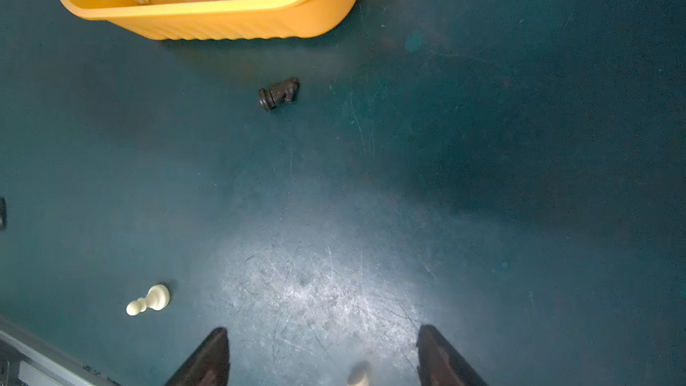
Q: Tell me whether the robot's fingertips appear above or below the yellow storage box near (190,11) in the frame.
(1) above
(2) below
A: (2) below
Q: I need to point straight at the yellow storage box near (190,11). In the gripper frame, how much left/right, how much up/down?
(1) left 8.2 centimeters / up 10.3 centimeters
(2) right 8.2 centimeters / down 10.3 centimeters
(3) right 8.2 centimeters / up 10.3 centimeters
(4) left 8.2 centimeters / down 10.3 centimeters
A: (1) left 8.2 centimeters / up 10.3 centimeters
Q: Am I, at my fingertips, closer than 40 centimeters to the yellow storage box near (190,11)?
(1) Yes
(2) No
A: (1) Yes
